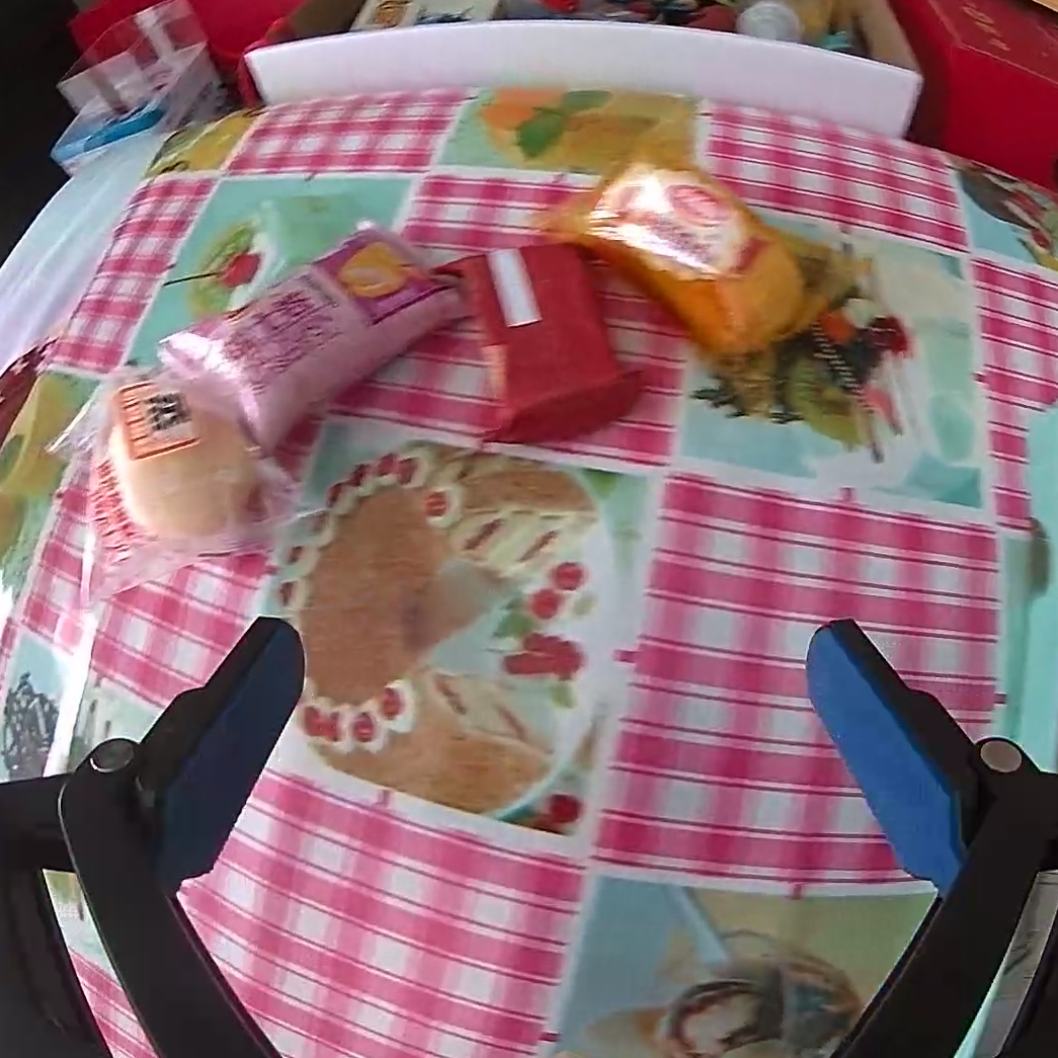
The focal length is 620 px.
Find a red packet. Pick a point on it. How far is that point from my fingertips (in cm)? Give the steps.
Where the fingertips would meet: pixel (550, 613), depth: about 13.1 cm
Red packet: pixel (562, 382), depth: about 18.9 cm
Ahead = object depth - fingertip depth = 18.9 - 13.1 = 5.8 cm
Right of the fingertips: about 0.4 cm
Down from the fingertips: about -5.6 cm
Distance = sqrt(ahead^2 + right^2 + down^2) = sqrt(5.8^2 + 0.4^2 + (-5.6)^2) = 8.1 cm
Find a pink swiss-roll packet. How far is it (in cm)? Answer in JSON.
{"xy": [326, 327], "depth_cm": 18.6}
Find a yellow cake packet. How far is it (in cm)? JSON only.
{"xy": [668, 227], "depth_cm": 18.6}
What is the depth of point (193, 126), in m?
0.309
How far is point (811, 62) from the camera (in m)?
0.255
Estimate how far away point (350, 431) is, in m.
0.215
